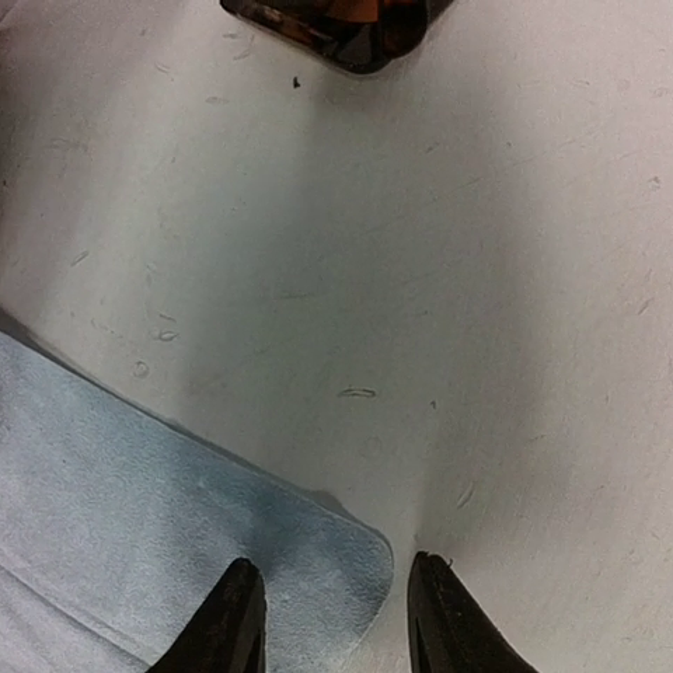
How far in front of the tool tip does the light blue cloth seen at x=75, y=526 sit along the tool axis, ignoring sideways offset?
0.010 m
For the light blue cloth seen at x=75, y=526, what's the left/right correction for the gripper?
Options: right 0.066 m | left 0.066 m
left 0.066 m
